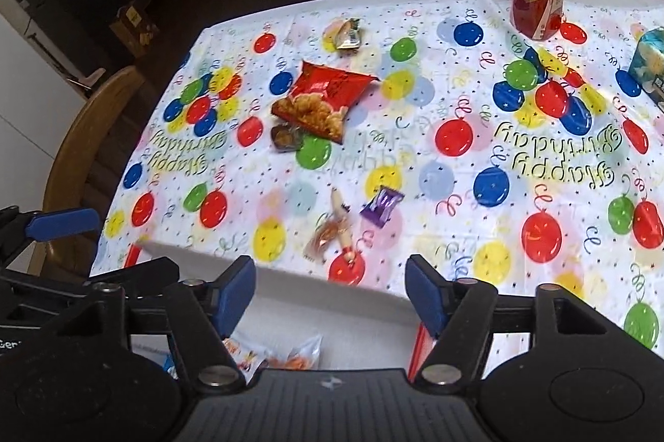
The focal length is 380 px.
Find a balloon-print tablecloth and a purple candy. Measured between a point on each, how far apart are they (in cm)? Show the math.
Balloon-print tablecloth: at (513, 149), depth: about 38.1 cm
Purple candy: at (382, 206), depth: about 39.2 cm
Difference across the image: about 15.8 cm
Depth difference = 39.2 - 38.1 = 1.1 cm
Straight-line distance = sqrt(difference across the image^2 + depth difference^2) = sqrt(15.8^2 + 1.1^2) = 15.8 cm
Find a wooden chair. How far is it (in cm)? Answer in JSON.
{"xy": [91, 149], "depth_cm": 66.2}
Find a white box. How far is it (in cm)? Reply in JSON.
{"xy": [335, 317], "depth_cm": 34.9}
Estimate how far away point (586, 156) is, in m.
0.347
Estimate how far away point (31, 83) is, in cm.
149.8
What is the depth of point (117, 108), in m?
0.704
